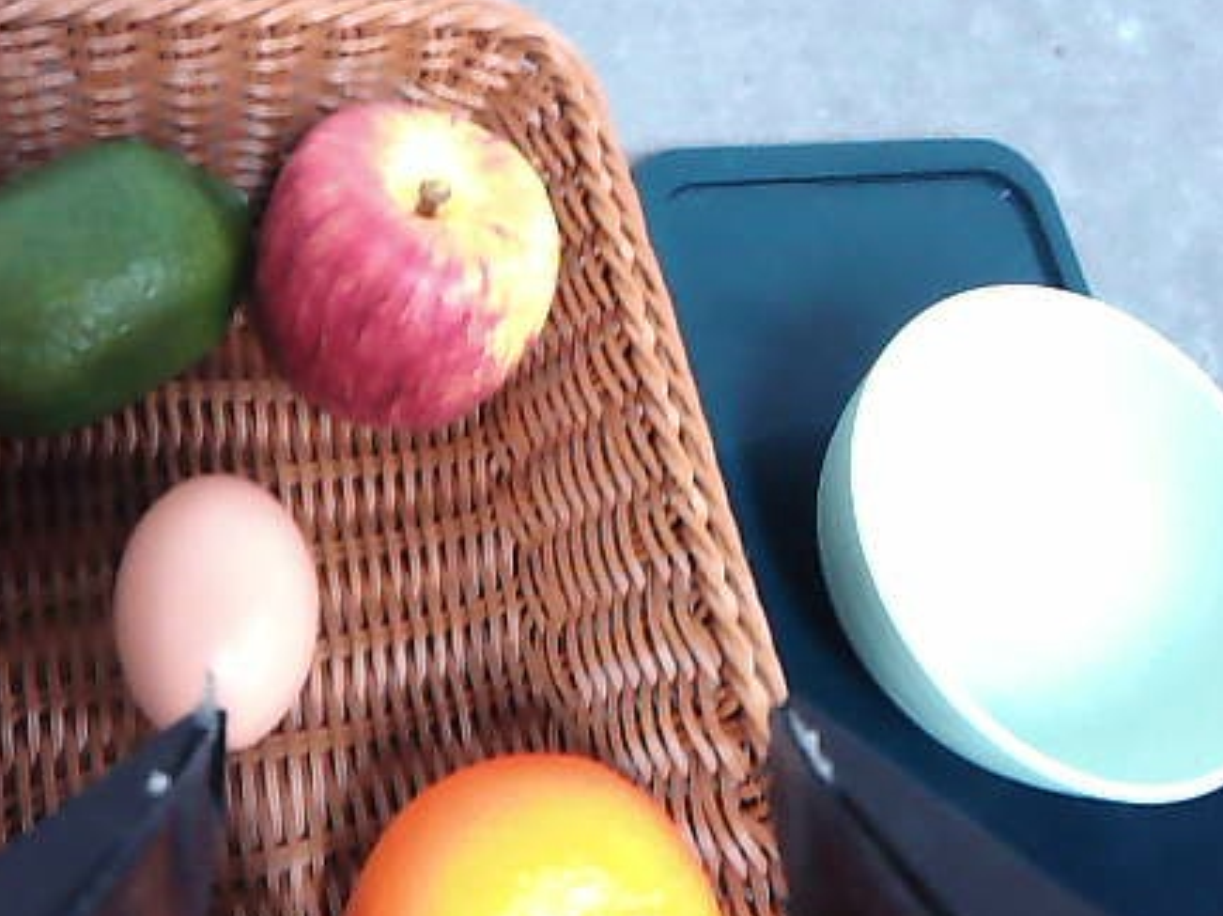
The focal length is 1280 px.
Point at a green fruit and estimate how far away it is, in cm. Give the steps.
Pixel: (88, 280)
Edge pixels: (12, 183), (135, 399)
Span in the image = sqrt((135 - 12)^2 + (399 - 183)^2) = 249 px
Real span ≈ 5.3 cm
Depth = focal length * real span / span in the image = 1280 * 5.3 / 249 = 27.2 cm
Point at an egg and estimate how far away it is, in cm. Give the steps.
Pixel: (221, 576)
Edge pixels: (114, 613), (317, 613)
Span in the image = 317 - 114 = 203 px
Real span ≈ 4.3 cm
Depth = focal length * real span / span in the image = 1280 * 4.3 / 203 = 27.1 cm
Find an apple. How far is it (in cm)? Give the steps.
Pixel: (407, 269)
Edge pixels: (375, 424), (437, 112)
Span in the image = sqrt((437 - 375)^2 + (424 - 112)^2) = 318 px
Real span ≈ 7.5 cm
Depth = focal length * real span / span in the image = 1280 * 7.5 / 318 = 30.2 cm
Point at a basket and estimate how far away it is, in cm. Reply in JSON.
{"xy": [534, 565], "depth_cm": 33.0}
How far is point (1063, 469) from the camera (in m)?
0.393
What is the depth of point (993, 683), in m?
0.371
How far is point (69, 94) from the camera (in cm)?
31.3
